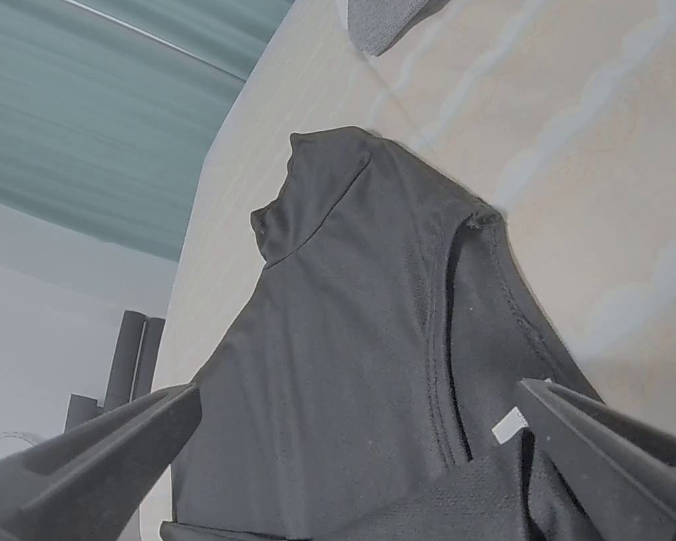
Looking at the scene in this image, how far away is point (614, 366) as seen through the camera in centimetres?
9.6

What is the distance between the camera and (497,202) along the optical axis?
0.496 feet

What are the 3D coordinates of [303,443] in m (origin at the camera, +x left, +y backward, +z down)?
(0.024, -0.228, 0.118)

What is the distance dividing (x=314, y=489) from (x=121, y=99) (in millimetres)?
1989

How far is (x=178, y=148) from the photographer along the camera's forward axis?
180.2 centimetres

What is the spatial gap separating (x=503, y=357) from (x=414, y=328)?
0.053 metres

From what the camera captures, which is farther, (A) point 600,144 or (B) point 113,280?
(B) point 113,280

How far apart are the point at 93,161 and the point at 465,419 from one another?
2.400 meters

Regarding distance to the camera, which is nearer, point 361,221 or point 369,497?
point 369,497

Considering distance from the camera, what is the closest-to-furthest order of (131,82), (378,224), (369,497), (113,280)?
(369,497), (378,224), (131,82), (113,280)

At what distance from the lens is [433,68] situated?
0.699 feet

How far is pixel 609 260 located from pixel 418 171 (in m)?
0.116

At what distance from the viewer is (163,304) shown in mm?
2554

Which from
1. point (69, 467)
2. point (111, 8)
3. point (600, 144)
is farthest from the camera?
point (111, 8)

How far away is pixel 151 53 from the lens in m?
1.320

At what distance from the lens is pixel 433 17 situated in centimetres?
22.5

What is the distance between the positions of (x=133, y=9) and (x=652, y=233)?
72.51 inches

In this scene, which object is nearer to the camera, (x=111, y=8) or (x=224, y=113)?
(x=111, y=8)

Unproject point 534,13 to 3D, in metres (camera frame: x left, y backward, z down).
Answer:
(-0.112, -0.145, -0.141)

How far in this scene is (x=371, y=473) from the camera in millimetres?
172

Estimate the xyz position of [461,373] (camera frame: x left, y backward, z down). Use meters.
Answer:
(-0.053, -0.144, 0.045)

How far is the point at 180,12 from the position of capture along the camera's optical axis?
1.179 m

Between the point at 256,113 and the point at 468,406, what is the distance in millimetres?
758
